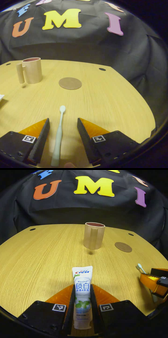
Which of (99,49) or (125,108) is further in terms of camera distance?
(99,49)

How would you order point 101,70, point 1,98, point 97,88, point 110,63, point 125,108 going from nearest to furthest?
point 1,98
point 125,108
point 97,88
point 101,70
point 110,63

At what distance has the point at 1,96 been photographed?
107 mm

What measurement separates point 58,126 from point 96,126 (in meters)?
0.075

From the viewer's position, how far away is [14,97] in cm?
14.4

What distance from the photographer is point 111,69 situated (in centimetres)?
57.0

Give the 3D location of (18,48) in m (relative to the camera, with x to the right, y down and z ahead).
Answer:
(-0.619, -0.431, 0.443)

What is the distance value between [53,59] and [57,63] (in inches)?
5.72

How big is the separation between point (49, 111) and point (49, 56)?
59.2 cm

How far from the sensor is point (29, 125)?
0.098m

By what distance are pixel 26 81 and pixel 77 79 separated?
8.15 inches

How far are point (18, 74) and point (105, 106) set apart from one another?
0.924 ft

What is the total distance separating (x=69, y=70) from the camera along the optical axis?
0.386 metres

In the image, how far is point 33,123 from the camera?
0.106 metres

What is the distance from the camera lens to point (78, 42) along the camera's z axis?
51.3 cm

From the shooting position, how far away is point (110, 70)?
1.780 ft

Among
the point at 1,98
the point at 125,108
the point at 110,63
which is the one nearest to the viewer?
the point at 1,98

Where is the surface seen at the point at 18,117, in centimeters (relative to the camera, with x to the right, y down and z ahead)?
(-14.1, 8.7, 10.1)

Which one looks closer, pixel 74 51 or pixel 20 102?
pixel 20 102

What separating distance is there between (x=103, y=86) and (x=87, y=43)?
435 millimetres

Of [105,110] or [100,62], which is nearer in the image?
[105,110]

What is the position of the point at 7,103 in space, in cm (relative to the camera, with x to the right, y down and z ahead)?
(-20.9, 6.3, 11.6)

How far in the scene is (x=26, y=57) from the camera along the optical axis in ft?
1.723
